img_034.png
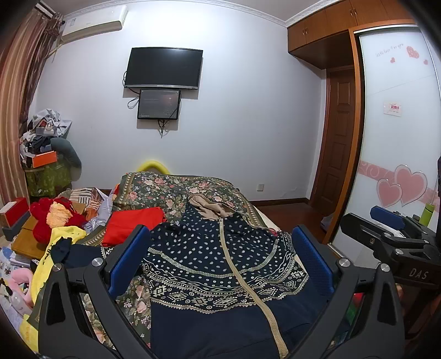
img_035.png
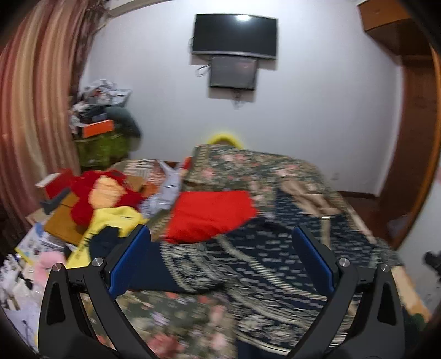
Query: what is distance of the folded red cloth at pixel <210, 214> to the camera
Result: approx. 1.5 feet
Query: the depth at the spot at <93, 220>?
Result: approx. 1.3 feet
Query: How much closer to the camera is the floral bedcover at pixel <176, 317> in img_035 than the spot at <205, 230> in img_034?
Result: 1.2 feet
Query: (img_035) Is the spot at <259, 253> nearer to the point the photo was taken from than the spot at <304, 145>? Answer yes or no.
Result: yes
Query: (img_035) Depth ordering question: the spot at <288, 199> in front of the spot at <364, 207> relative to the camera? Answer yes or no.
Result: yes
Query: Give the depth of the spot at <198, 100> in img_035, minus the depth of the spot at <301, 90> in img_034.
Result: -1.4 feet
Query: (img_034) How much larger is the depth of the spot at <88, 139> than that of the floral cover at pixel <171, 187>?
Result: approx. 1.3 feet
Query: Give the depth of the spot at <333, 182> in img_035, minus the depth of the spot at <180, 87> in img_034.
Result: 0.7 feet
